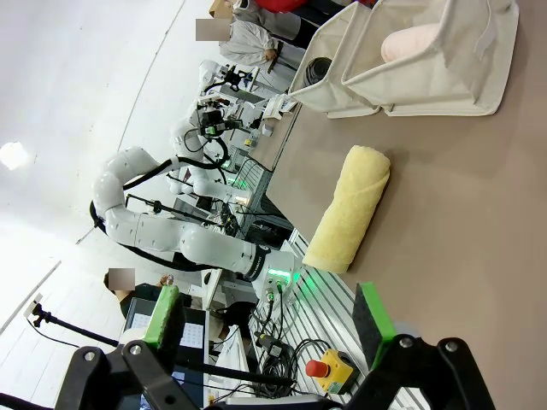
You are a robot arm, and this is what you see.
Question: What's the depth to the yellow towel located at (351, 209)?
Answer: about 48.2 centimeters

Question: How far does the camera sit from point (408, 169)?
Answer: about 46.4 centimeters

Question: Point (85, 386) or point (510, 307), farther from camera?
Answer: point (510, 307)

